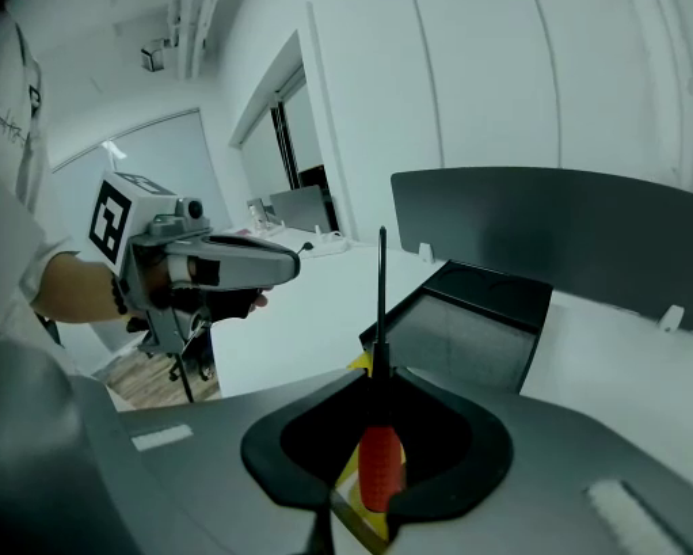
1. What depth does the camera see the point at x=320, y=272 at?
It's about 67.3 centimeters away.
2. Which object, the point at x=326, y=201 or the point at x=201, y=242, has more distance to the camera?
the point at x=326, y=201
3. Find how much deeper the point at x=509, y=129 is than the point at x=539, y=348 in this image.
Just about 7.3 centimeters.
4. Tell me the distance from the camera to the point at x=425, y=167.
Roughly 52.8 centimeters.
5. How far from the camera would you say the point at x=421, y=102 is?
Around 43.1 centimeters.
